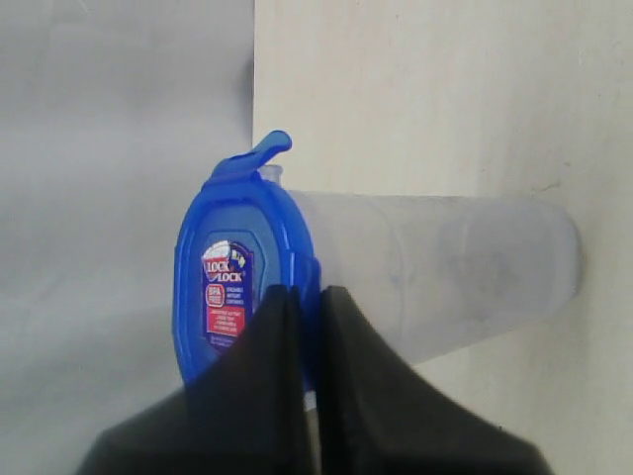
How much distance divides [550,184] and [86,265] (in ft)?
1.267

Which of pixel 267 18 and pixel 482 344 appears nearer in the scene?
pixel 482 344

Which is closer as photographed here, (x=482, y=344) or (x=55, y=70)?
(x=482, y=344)

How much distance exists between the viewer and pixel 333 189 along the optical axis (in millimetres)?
416

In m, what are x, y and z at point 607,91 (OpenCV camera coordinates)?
(0.136, -0.057, 0.227)

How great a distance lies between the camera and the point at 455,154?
303 millimetres

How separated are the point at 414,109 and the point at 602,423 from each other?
0.682 ft

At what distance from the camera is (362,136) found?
1.243 ft

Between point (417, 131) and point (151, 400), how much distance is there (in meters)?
0.379

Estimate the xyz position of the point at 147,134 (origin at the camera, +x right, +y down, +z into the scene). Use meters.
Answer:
(-0.157, -0.076, 0.459)

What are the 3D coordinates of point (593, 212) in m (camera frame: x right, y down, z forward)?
(0.134, -0.001, 0.236)

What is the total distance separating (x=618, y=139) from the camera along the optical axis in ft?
0.739

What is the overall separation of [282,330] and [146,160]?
1.326 feet

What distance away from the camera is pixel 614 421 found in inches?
9.28

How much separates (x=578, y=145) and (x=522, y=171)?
3.2 centimetres

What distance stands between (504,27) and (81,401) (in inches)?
18.31

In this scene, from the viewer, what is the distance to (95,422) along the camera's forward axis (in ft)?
1.540

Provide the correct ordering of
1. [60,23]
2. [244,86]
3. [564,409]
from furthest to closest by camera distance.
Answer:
[244,86], [60,23], [564,409]

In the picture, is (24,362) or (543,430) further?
(24,362)

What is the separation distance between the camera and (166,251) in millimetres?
485

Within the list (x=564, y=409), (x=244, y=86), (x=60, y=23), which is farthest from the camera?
(x=244, y=86)

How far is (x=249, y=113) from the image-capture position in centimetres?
51.5

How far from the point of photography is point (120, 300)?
467 millimetres
